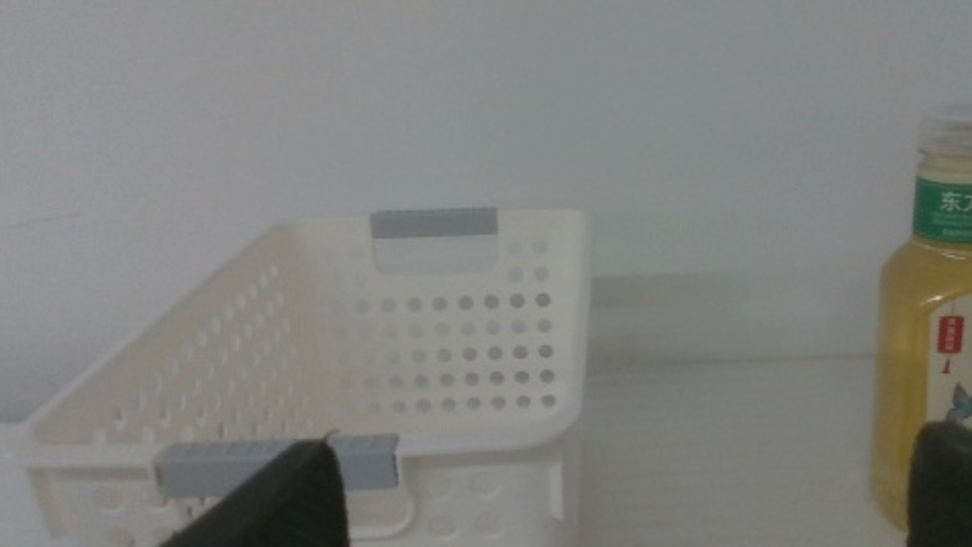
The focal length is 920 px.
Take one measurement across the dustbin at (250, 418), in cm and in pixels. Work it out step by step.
Physical size ≈ 18.0 cm
Endpoints: (31, 418), (578, 418)
Apparent size = 578 - 31 = 547 px
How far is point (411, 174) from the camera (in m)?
0.605
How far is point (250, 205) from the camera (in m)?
0.609
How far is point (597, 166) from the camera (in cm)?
61.0
